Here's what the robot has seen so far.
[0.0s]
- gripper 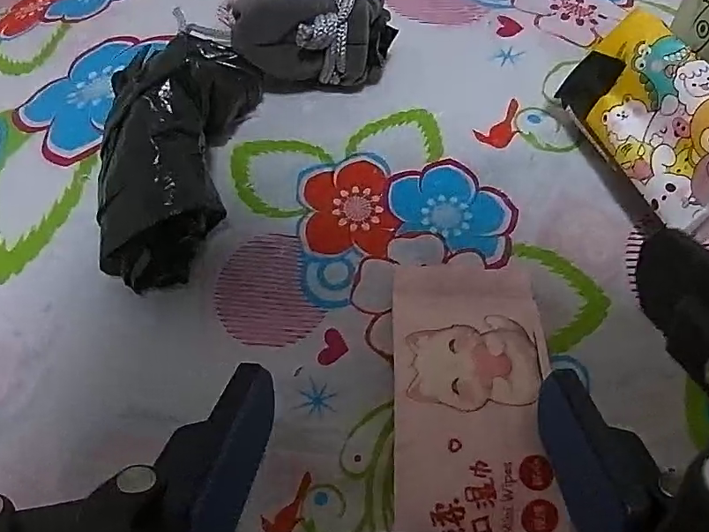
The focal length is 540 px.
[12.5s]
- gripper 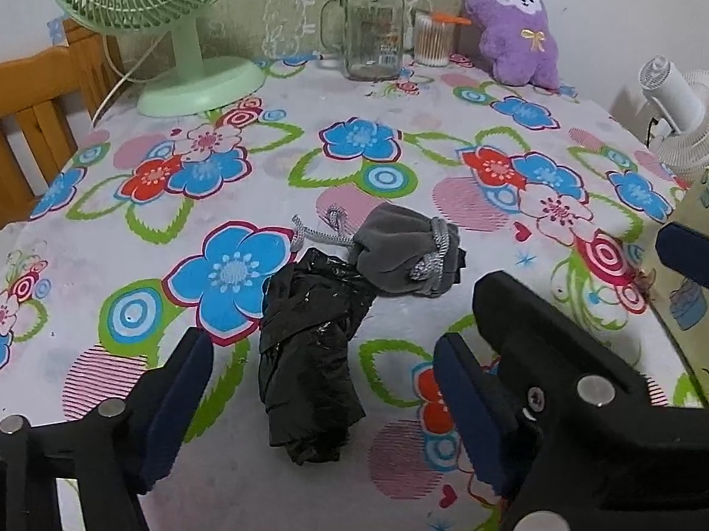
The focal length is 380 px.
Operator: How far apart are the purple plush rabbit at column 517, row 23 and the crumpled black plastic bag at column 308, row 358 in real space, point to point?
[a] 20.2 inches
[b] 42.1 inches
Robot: a
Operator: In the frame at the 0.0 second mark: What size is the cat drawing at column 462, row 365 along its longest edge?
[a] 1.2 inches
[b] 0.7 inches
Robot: a
